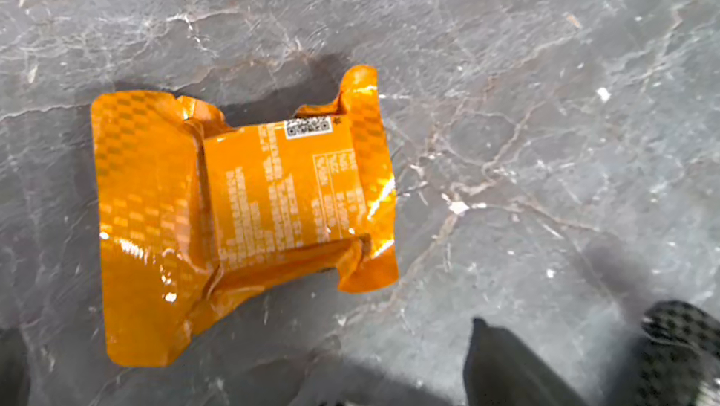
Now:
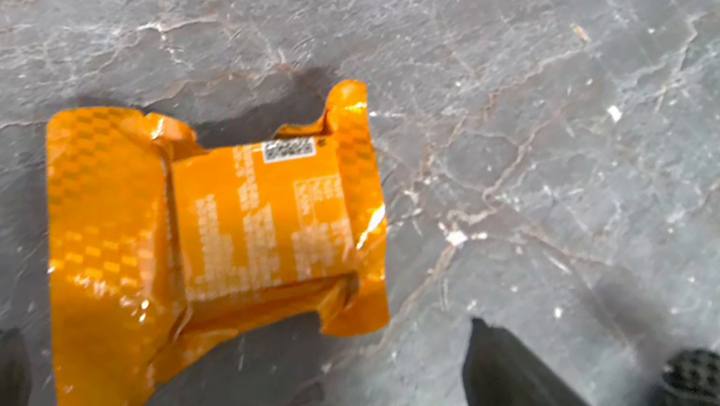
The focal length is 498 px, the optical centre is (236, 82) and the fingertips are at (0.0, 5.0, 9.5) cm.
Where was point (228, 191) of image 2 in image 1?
[254, 164]
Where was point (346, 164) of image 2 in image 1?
[359, 140]
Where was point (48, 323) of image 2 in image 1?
[97, 280]
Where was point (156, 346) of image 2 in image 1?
[192, 301]
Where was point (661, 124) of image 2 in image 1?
[646, 104]
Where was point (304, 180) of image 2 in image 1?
[322, 154]
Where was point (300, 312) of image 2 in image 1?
[320, 269]
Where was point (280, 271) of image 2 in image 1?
[302, 234]
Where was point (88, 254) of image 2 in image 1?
[133, 219]
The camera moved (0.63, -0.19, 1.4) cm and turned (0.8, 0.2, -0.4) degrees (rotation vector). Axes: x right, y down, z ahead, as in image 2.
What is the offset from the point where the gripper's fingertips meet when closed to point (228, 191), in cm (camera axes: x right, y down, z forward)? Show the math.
Same point in image 1: (254, 164)
Lens distortion: small
Without the rotation = (254, 164) rotated by (-0.8, -0.2, 0.4) degrees = (252, 171)
Disparity in x = 252 - 228 = 24 px
Pixels from centre = 252 - 236 = 16 px
Depth = (focal length × move right - pixels from centre × move ahead) / disparity = (498 × 0.63 - 16 × 1.4) / 24 = (313.74 - 22.4) / 24 = 291.34 / 24 = 12.1 cm
Right of the camera ≈ -0.2 cm
Down from the camera ≈ 2.5 cm
Offset = (right, down, depth) - fingertips = (-0.2, 2.5, 12.1) - (0.0, 5.0, 9.5) = (-0.2, -2.5, 2.6) cm
Is that point where the fingertips would close? no
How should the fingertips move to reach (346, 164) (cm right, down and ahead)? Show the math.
Same point in image 1: (359, 140)
Lens distortion: small
Without the rotation = (359, 140) rotated by (-0.8, -0.2, 0.4) degrees = (357, 148)
Disparity in y = 148 - 164 = -16 px
Pixels from centre = 148 - 82 = 66 px
Depth = (focal length × move down - pixels from centre × move ahead) / disparity = (498 × (-0.19) - 66 × 1.4) / (-16) = (-94.62 - 92.4) / (-16) = -187.02 / (-16) = 11.7 cm
Right of the camera = (x - centre x) × depth / focal length = (346 - 236) × 11.7 / 498 = 2.6 cm
Down from the camera = (y - centre y) × depth / focal length = (164 - 82) × 11.7 / 498 = 1.9 cm
Offset = (right, down, depth) - fingertips = (2.6, 1.9, 11.7) - (0.0, 5.0, 9.5) = (2.6, -3.1, 2.2) cm
Is that point where the fingertips would close? no
